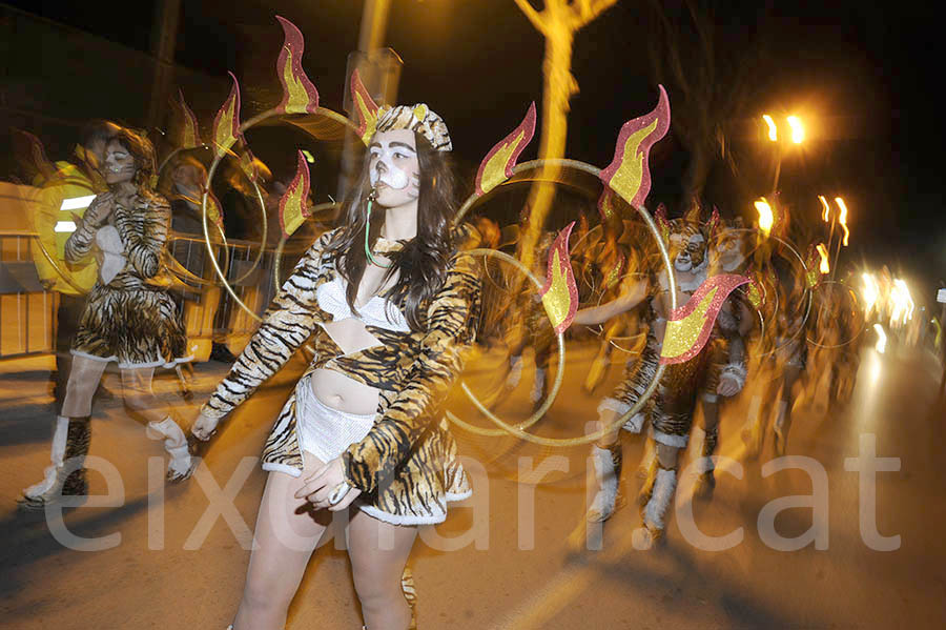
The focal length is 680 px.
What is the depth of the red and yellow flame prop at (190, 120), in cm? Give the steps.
Opposite edges: (179, 89), (191, 148)
Physical size ≈ 39.2 cm
Size in pixels = √((191 − 179)² + (148 − 89)²) = 60 px
Distance from the camera = focal length × physical size / size in pixels = 680 × 39.2 / 60 = 444.3 cm
